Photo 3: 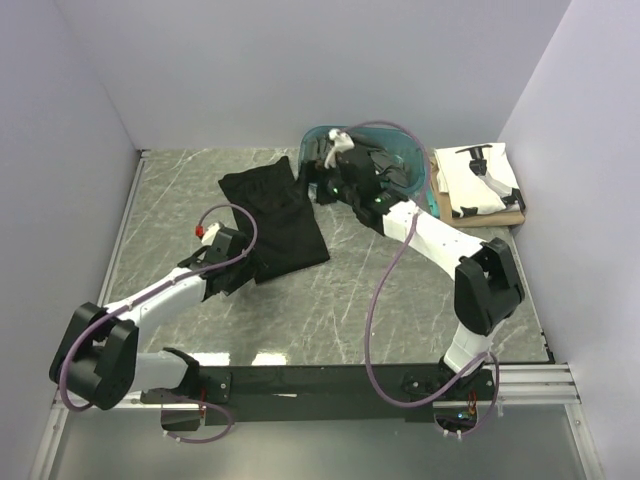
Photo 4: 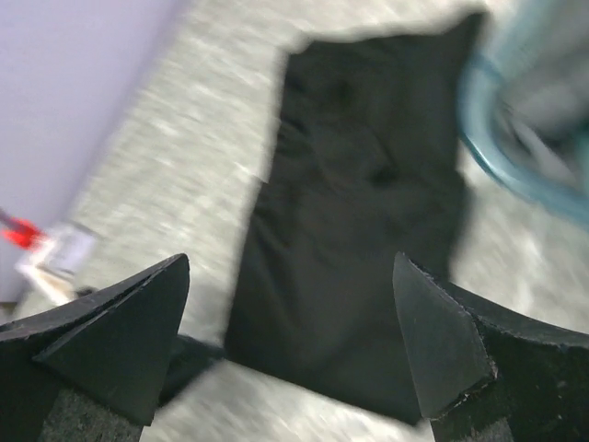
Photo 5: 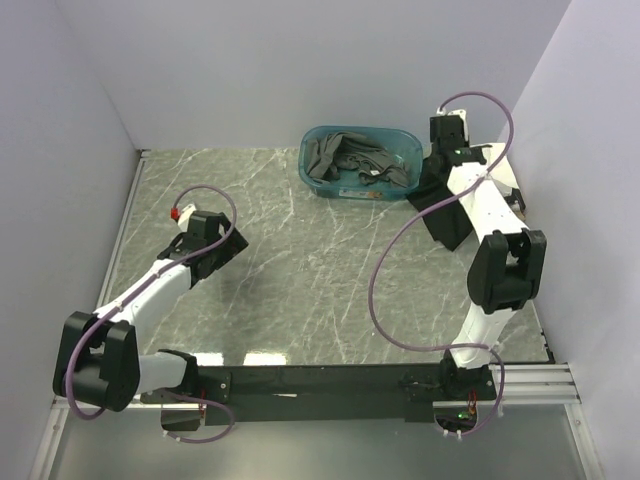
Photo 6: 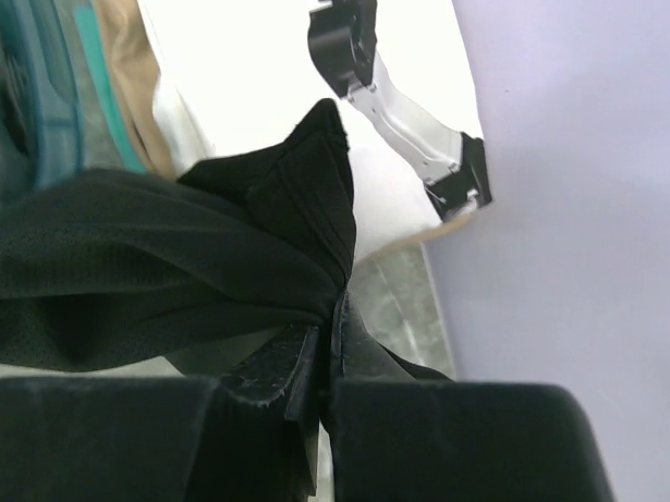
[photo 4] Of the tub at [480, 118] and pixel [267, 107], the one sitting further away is pixel [267, 107].
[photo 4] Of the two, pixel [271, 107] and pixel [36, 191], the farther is pixel [36, 191].
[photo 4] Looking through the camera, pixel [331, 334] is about 0.33 meters away.
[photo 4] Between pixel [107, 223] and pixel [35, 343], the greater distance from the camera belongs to pixel [107, 223].
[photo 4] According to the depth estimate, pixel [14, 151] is 0.53 meters from the camera.
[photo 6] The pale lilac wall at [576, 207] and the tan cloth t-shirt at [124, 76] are 0.31 meters apart.
